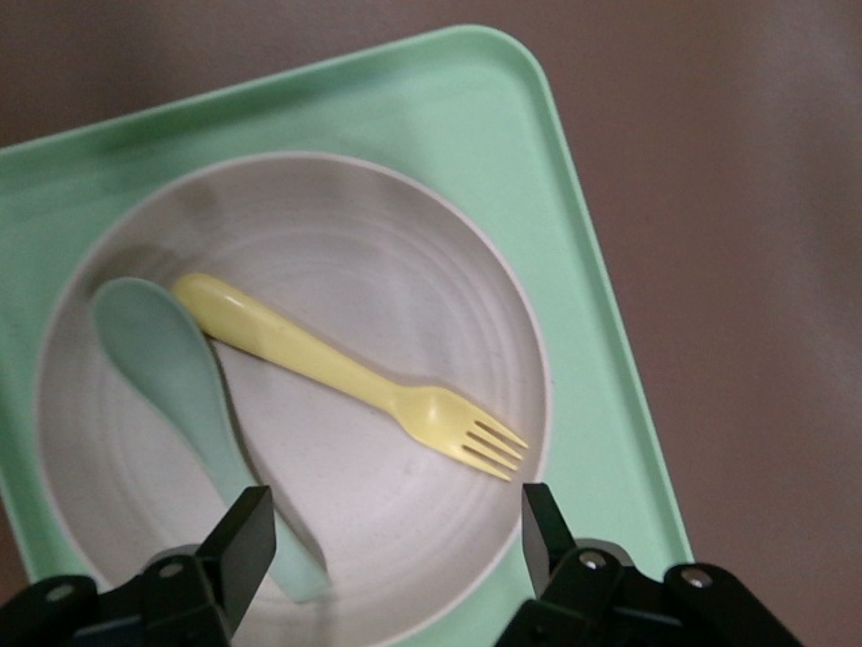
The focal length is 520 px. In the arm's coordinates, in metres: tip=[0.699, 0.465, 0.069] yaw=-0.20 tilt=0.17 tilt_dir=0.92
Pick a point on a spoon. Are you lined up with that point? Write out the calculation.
Spoon: pixel (151, 337)
Spot straight below the gripper: (397, 470)
Error right in the image ≈ -0.094 m
Error up in the image ≈ 0.056 m
Image right, in the arm's axes = (cos(yaw), sin(yaw)) = (cos(-0.20), sin(-0.20)) = (0.980, -0.199)
Image up, in the arm's axes = (-sin(yaw), cos(yaw)) = (0.199, 0.980)
Move = error right * image right + error up * image up = -0.094 * (0.980, -0.199) + 0.056 * (0.199, 0.980) = (-0.081, 0.074) m
Target = tip + move = (0.699, 0.465) + (-0.081, 0.074) = (0.618, 0.539) m
Distance to move = sqrt((-0.081)^2 + 0.074^2) = 0.110 m
Lined up (within 0.02 m)? 0.110 >= 0.02, so no
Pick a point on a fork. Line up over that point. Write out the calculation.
Fork: pixel (441, 418)
Spot straight below the gripper: (397, 470)
Error right in the image ≈ 0.018 m
Error up in the image ≈ 0.022 m
Image right, in the arm's axes = (cos(yaw), sin(yaw)) = (cos(-0.20), sin(-0.20)) = (0.980, -0.199)
Image up, in the arm's axes = (-sin(yaw), cos(yaw)) = (0.199, 0.980)
Move = error right * image right + error up * image up = 0.018 * (0.980, -0.199) + 0.022 * (0.199, 0.980) = (0.022, 0.018) m
Target = tip + move = (0.699, 0.465) + (0.022, 0.018) = (0.721, 0.483) m
Distance to move = sqrt(0.022^2 + 0.018^2) = 0.028 m
Lined up before moving (within 0.02 m)? 0.028 >= 0.02, so no
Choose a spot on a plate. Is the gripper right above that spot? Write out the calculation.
Plate: pixel (342, 243)
Spot straight below the gripper: (397, 470)
Error right in the image ≈ -0.023 m
Error up in the image ≈ 0.096 m
Image right, in the arm's axes = (cos(yaw), sin(yaw)) = (cos(-0.20), sin(-0.20)) = (0.980, -0.199)
Image up, in the arm's axes = (-sin(yaw), cos(yaw)) = (0.199, 0.980)
Move = error right * image right + error up * image up = -0.023 * (0.980, -0.199) + 0.096 * (0.199, 0.980) = (-0.003, 0.099) m
Target = tip + move = (0.699, 0.465) + (-0.003, 0.099) = (0.696, 0.564) m
Distance to move = sqrt((-0.003)^2 + 0.099^2) = 0.099 m
Lined up (within 0.02 m)? 0.099 >= 0.02, so no
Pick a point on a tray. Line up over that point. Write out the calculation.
Tray: pixel (447, 107)
Spot straight below the gripper: (397, 470)
Error right in the image ≈ 0.024 m
Error up in the image ≈ 0.161 m
Image right, in the arm's axes = (cos(yaw), sin(yaw)) = (cos(-0.20), sin(-0.20)) = (0.980, -0.199)
Image up, in the arm's axes = (-sin(yaw), cos(yaw)) = (0.199, 0.980)
Move = error right * image right + error up * image up = 0.024 * (0.980, -0.199) + 0.161 * (0.199, 0.980) = (0.056, 0.153) m
Target = tip + move = (0.699, 0.465) + (0.056, 0.153) = (0.755, 0.618) m
Distance to move = sqrt(0.056^2 + 0.153^2) = 0.163 m
Lined up before moving (within 0.02 m)? 0.163 >= 0.02, so no
